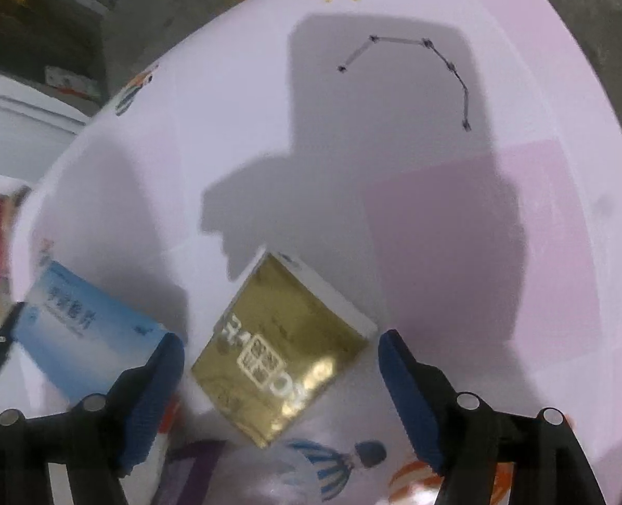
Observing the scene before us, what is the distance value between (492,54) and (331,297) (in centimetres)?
11.1

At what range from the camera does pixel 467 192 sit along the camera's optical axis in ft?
0.312

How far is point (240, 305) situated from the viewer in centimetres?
10.9

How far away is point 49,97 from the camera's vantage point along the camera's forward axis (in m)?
0.741

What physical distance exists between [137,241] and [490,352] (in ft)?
0.537

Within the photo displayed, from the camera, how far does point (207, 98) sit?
0.139 meters

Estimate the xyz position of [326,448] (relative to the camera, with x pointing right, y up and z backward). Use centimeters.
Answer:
(0.7, -7.2, -10.3)

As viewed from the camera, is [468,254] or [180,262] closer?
[468,254]

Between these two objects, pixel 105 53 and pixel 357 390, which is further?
pixel 105 53

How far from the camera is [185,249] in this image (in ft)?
0.444

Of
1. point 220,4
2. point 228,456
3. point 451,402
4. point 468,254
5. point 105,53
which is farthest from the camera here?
point 105,53

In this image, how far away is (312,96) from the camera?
11.8 cm

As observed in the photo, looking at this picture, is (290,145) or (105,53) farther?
(105,53)

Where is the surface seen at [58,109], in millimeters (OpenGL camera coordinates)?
(-905, 537, -820)

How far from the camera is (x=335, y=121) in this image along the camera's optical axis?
0.114 meters

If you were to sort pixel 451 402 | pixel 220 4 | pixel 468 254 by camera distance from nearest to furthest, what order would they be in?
pixel 451 402, pixel 468 254, pixel 220 4

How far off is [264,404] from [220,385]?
19mm

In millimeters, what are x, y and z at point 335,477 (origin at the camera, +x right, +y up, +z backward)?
(11, -85, -100)

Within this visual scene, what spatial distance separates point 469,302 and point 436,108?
0.066 meters

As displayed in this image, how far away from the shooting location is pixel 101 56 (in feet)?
3.782

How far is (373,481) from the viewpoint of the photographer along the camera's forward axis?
0.095 meters

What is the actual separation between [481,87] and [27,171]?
125.9 cm

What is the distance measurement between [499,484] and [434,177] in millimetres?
109
